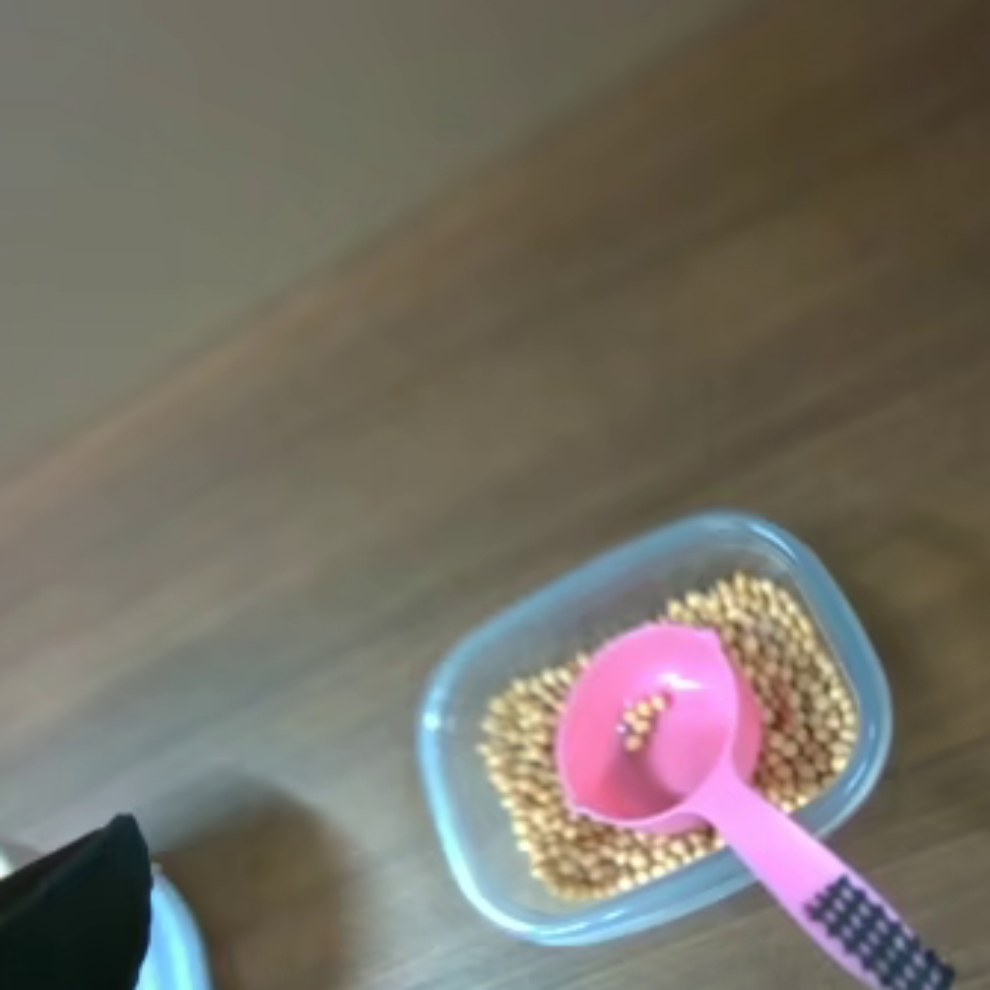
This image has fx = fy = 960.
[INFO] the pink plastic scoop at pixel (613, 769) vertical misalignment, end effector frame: down: 15.9 centimeters
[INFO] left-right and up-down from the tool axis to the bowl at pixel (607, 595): left: 0.4 centimeters / down: 9.9 centimeters
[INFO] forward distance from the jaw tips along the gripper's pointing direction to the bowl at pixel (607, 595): 24.3 centimeters
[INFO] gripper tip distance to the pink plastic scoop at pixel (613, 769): 26.9 centimeters
